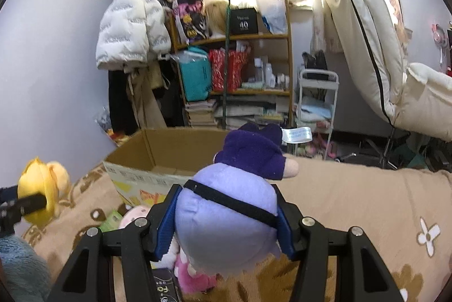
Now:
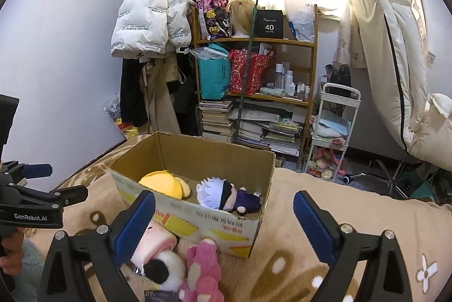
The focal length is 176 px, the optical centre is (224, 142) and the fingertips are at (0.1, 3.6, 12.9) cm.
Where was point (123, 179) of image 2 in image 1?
[116, 168]
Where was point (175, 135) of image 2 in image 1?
[162, 130]
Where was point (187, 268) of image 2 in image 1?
[179, 245]
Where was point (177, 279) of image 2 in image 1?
[171, 254]
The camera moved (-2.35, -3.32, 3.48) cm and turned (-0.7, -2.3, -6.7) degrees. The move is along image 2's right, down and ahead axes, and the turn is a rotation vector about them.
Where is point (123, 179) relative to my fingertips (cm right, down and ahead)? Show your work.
In image 1: (116, 168)
Lens distortion: too large to triangulate
Depth ≈ 22.2 cm
Right of the camera ≈ -14.7 cm
Down from the camera ≈ 5.4 cm
Offset = (right, down, depth) − fingertips = (-14.7, 5.4, 22.2) − (0.1, 3.6, 12.9) = (-14.8, 1.8, 9.3) cm
If I closed now, would that point be between the fingertips? no
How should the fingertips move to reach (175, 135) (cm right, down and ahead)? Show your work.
In image 1: (162, 130)
Lens distortion: too large to triangulate
Depth ≈ 33.4 cm
Right of the camera ≈ -9.5 cm
Down from the camera ≈ -1.3 cm
Offset = (right, down, depth) − fingertips = (-9.5, -1.3, 33.4) − (0.1, 3.6, 12.9) = (-9.6, -4.9, 20.5) cm
If I closed now, would that point be between the fingertips? no
